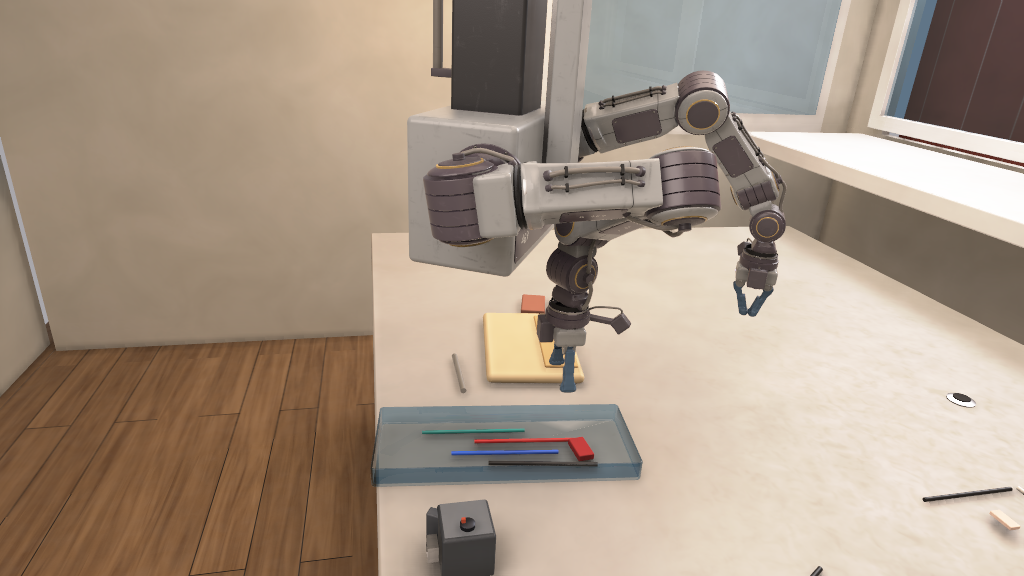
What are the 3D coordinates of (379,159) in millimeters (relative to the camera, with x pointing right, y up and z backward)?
(-557, 540, -2672)

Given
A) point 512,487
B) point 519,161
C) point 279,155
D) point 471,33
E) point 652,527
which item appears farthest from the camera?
point 279,155

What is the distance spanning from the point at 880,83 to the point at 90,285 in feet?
11.373

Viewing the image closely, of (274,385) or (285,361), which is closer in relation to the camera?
(274,385)

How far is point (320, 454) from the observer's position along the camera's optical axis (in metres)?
2.165

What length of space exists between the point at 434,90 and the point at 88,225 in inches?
58.48

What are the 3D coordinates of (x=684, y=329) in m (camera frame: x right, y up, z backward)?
(0.422, -0.102, -1.554)

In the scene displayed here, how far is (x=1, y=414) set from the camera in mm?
2281

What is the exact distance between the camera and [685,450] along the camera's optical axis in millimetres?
1109

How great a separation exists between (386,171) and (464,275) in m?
1.079

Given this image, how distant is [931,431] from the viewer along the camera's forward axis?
1.201 m

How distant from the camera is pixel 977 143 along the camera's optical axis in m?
2.335

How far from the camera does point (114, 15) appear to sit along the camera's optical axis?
89.78 inches

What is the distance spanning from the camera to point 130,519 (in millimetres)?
1852

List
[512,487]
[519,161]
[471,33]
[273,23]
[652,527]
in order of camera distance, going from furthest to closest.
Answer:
1. [273,23]
2. [512,487]
3. [652,527]
4. [471,33]
5. [519,161]

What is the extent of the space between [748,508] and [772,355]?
55.5 centimetres

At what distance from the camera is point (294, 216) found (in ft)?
8.830

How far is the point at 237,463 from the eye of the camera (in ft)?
6.894

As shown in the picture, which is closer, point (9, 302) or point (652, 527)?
point (652, 527)

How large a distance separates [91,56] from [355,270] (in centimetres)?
124.7

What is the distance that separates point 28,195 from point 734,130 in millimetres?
2632

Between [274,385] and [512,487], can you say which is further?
[274,385]

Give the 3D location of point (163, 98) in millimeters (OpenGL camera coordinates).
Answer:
(-1325, 721, -2416)
